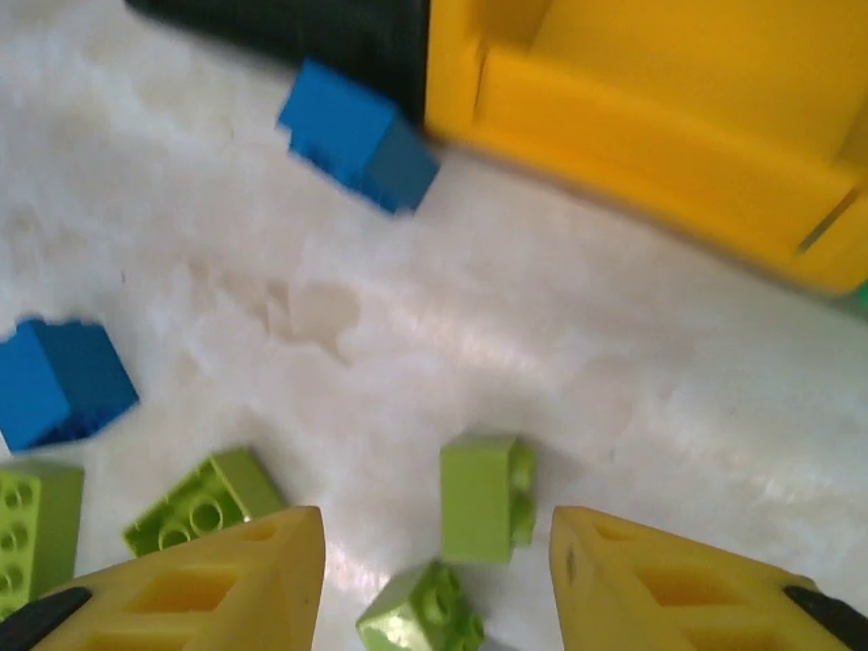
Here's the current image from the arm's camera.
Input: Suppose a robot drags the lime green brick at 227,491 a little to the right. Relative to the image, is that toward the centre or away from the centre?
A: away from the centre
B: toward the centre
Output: B
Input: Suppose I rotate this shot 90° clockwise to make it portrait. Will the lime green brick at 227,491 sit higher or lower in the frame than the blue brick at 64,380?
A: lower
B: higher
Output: A
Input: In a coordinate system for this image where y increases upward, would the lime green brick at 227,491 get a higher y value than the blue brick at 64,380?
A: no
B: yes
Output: A
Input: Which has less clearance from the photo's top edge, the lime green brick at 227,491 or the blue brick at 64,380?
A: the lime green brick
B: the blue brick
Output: B
